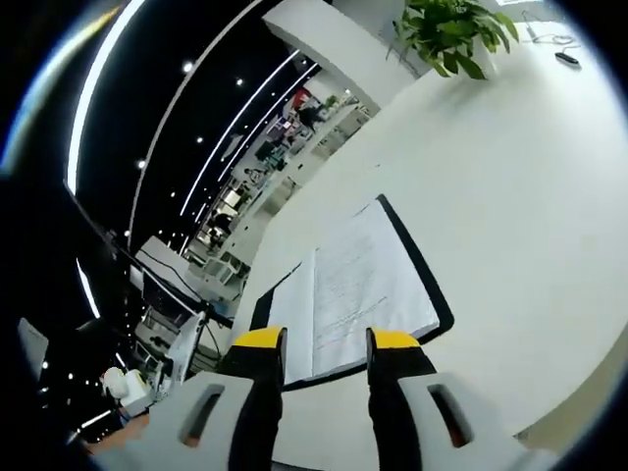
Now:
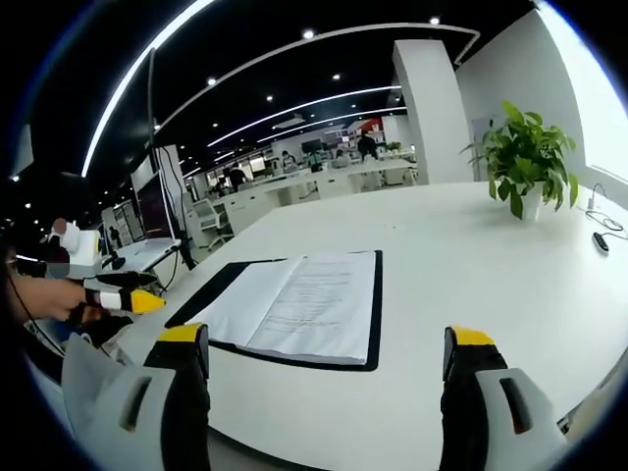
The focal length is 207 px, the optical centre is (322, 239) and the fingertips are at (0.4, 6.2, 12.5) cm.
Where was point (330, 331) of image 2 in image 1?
[383, 310]
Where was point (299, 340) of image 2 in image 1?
[359, 338]
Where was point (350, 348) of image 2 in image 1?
[415, 317]
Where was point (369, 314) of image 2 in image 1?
[412, 266]
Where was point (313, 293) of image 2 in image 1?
[344, 281]
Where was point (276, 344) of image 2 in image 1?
[339, 357]
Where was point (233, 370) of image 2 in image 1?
[309, 407]
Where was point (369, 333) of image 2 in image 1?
[424, 287]
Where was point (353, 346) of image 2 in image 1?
[417, 312]
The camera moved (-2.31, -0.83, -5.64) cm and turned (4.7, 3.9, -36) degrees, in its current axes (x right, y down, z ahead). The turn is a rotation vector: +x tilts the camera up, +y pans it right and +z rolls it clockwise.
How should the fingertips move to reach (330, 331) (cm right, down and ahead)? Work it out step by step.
Match in image 1: (383, 310)
Lens distortion: small
With the camera's turn undone = (383, 310) rotated by (-4.7, -3.9, 36) degrees = (311, 347)
Disparity in x = 311 - 330 = -19 px
Pixels from centre = 311 - 322 = -11 px
Depth = (focal length · move right - pixels from centre · move ahead) / disparity = (207 · (-2.31) - (-11) · (-5.64)) / (-19) = (-478.17 - 62.04) / (-19) = -540.21 / (-19) = 28.4 cm
Right of the camera ≈ 1.1 cm
Down from the camera ≈ 13.5 cm
Offset = (right, down, depth) - fingertips = (1.1, 13.5, 28.4) - (0.4, 6.2, 12.5) = (0.7, 7.3, 15.9) cm
Would closing now pinch that exact spot? no
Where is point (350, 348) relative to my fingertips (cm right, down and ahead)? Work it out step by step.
Match in image 1: (415, 317)
Lens distortion: noticeable, but triangulation still works here
With the camera's turn undone = (415, 317) rotated by (-4.7, -3.9, 36) degrees = (333, 372)
Disparity in y = 372 - 348 = 24 px
Pixels from centre = 372 - 239 = 133 px
Depth = (focal length · move down - pixels from centre · move ahead) / disparity = (207 · (-0.83) - 133 · (-5.64)) / 24 = (-171.81 - (-750.12)) / 24 = 578.31 / 24 = 24.1 cm
Right of the camera ≈ 3.6 cm
Down from the camera ≈ 14.2 cm
Offset = (right, down, depth) - fingertips = (3.6, 14.2, 24.1) - (0.4, 6.2, 12.5) = (3.2, 8.0, 11.6) cm
Would closing now pinch that exact spot? no
